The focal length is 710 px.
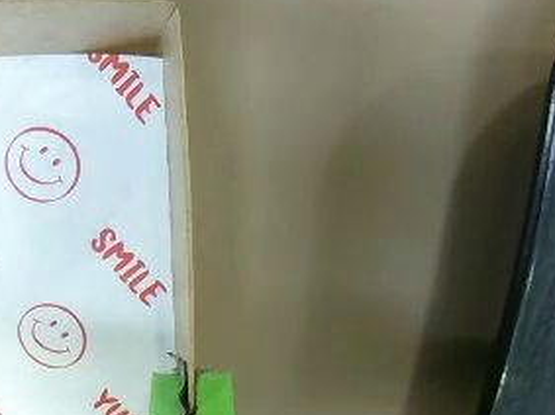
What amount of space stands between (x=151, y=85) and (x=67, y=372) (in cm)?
7.0

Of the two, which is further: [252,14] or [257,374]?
[257,374]

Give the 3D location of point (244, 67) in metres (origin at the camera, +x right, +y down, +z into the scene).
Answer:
(-0.007, -0.030, 0.151)

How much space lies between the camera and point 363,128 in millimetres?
156

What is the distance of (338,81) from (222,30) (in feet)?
0.090

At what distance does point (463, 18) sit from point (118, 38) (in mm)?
75

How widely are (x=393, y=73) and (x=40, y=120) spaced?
0.077 metres

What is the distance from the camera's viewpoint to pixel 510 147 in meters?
0.158

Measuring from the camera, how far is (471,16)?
15.0 centimetres

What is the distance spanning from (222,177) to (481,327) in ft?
0.242

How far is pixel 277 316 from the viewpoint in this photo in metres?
0.167

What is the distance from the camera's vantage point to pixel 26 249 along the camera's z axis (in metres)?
0.150

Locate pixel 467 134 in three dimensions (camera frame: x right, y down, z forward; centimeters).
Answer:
(4.3, -1.7, 15.7)

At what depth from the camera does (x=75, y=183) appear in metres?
0.147

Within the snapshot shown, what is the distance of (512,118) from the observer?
0.157 m

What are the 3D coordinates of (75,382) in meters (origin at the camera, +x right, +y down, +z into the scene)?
(-0.047, 0.042, 0.160)

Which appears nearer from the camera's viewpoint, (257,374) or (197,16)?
(197,16)

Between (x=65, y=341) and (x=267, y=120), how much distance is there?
6.8 centimetres

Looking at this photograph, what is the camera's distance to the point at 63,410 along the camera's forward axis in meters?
0.162

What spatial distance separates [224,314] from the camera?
0.546ft
